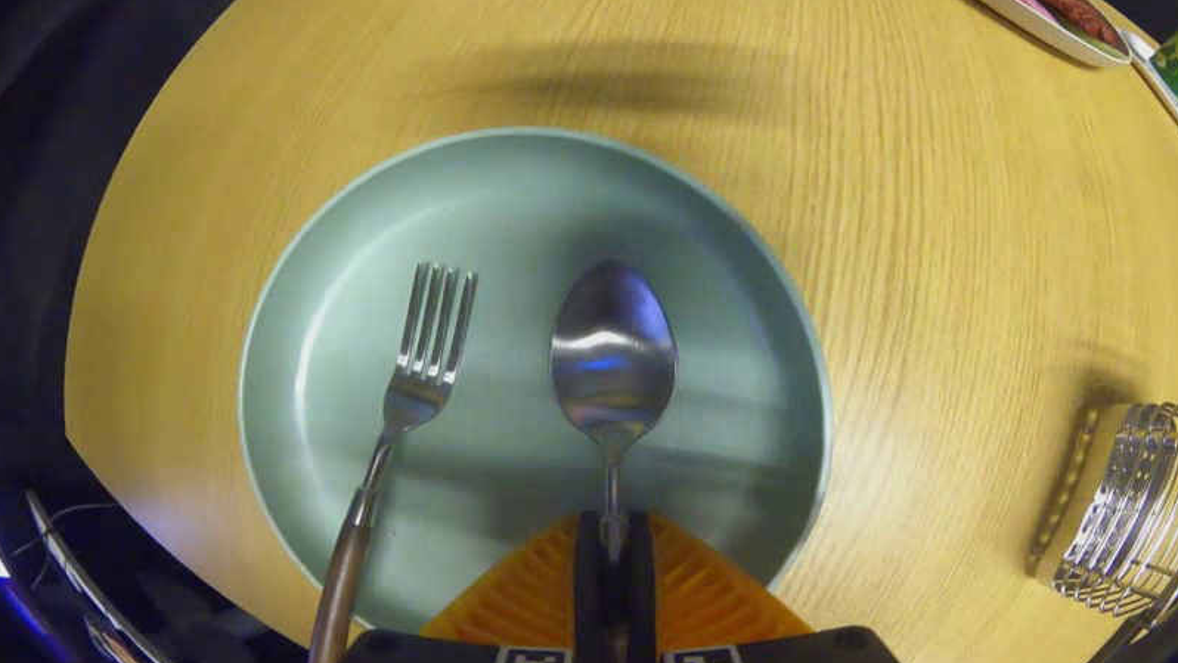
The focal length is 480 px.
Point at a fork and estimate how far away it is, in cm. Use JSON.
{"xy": [421, 386], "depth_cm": 16.3}
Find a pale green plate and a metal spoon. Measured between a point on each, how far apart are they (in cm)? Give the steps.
Pale green plate: pixel (512, 205), depth ~ 16.3 cm
Metal spoon: pixel (611, 341), depth ~ 14.6 cm
Offset across the image ~ 6.5 cm
Depth offset = 16.3 - 14.6 = 1.7 cm
Straight-line distance = sqrt(offset across the image**2 + depth offset**2) = sqrt(6.5**2 + 1.7**2) = 6.7 cm
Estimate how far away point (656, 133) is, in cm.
17.2
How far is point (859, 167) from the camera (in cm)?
16.1
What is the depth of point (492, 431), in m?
0.160
